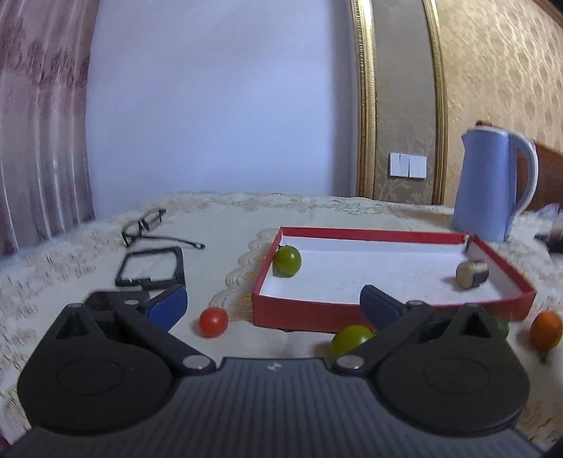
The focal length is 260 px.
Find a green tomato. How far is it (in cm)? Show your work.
Location: (286, 258)
Edge pixels: (287, 245), (287, 276)
Span in the image = 276 - 245 = 31 px
True span ≈ 3.7 cm
Distance = focal length · true span / span in the image = 260 · 3.7 / 31 = 31.0 cm
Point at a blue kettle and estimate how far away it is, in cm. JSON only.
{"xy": [487, 207], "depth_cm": 39.7}
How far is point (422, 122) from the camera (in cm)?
87.8
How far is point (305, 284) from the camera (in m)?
0.292
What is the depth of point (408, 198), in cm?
96.4
